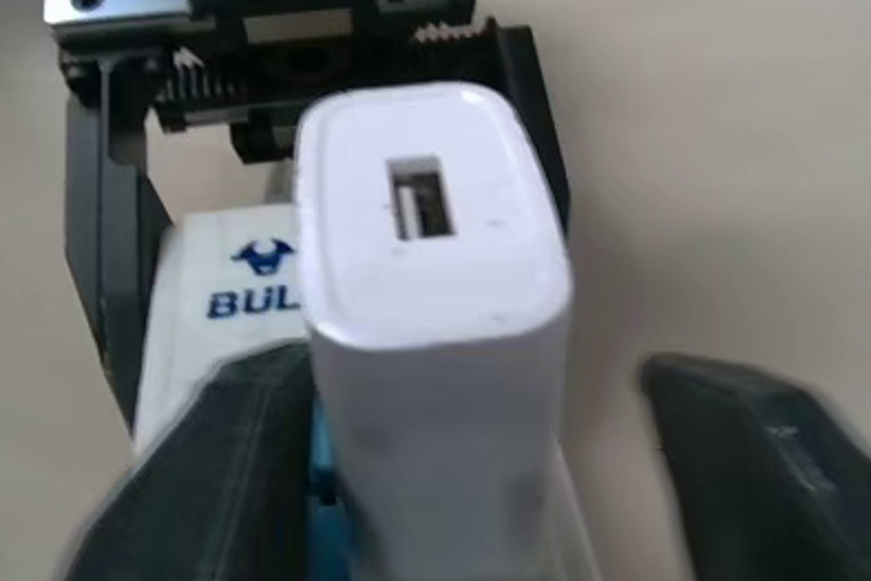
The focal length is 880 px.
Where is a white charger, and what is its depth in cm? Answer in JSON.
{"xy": [432, 334], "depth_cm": 7.5}
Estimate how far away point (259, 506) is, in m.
0.07
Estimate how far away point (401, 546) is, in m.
0.09
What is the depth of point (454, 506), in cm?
8.9
